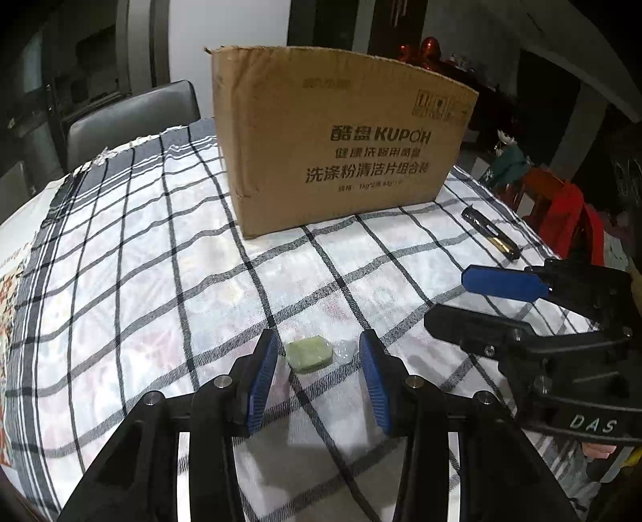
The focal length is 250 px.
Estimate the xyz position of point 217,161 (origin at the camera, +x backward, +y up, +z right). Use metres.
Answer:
(-0.295, 0.154, -0.139)

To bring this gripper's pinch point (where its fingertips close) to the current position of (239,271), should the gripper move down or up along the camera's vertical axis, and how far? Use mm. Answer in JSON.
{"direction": "up", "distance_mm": 36}

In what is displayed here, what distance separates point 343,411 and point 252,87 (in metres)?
0.19

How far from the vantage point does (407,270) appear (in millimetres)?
198

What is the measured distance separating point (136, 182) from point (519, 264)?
51.2cm

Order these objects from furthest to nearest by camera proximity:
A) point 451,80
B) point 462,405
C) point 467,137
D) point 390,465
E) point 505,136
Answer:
1. point 467,137
2. point 505,136
3. point 451,80
4. point 390,465
5. point 462,405

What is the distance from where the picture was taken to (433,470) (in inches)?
1.67

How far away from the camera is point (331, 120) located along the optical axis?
142mm

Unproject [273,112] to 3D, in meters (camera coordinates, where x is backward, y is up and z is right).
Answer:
(-0.123, 0.096, -0.027)

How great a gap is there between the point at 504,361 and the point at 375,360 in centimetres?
5.4

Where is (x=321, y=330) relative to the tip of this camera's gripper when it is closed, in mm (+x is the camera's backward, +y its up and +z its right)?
(-27, -2, 2)

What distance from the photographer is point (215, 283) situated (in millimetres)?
172

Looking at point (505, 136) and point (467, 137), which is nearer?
point (505, 136)

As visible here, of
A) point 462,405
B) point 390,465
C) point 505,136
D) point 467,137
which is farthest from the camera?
point 467,137

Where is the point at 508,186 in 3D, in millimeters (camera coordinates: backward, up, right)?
(-403, 195, 426)

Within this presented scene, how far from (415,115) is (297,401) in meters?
0.22

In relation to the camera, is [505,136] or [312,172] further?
[505,136]

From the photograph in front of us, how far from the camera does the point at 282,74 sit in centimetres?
10.5

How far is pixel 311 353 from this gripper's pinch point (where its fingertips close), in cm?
1.4

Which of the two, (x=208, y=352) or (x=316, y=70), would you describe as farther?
(x=208, y=352)

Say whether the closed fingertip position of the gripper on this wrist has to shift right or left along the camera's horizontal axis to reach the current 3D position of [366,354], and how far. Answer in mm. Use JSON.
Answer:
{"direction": "right", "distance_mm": 23}

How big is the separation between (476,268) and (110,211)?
14.72 inches

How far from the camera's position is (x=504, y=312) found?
179mm

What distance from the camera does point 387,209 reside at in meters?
0.25

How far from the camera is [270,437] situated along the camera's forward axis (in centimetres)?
11.2

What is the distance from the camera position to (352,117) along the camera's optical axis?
146mm

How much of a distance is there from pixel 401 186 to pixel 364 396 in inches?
7.65
